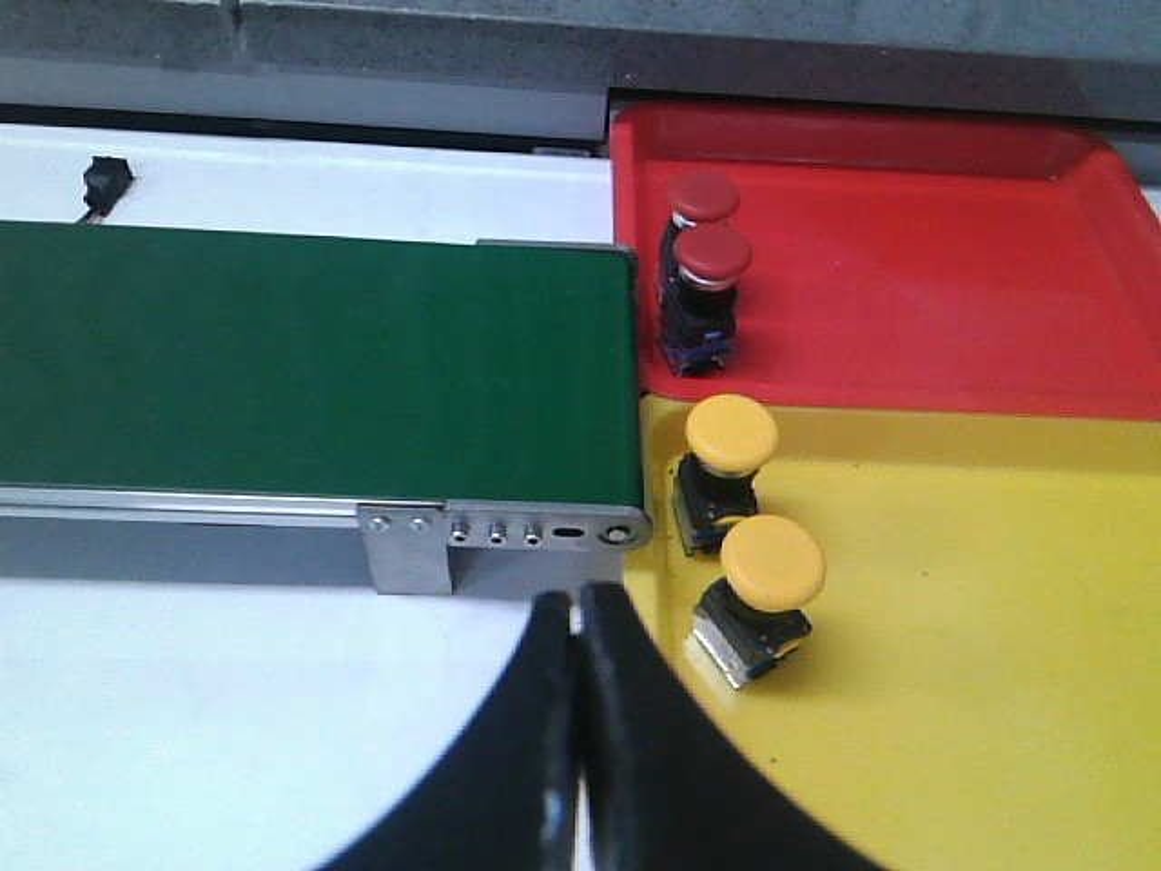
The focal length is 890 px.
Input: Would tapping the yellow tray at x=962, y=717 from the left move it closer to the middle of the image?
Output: No
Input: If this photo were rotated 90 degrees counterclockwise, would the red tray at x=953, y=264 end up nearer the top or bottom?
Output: Top
